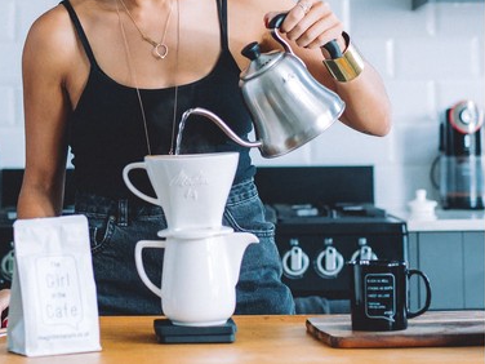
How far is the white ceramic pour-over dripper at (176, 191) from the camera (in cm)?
120.7
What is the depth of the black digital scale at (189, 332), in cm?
120.7
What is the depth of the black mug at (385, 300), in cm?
124.3
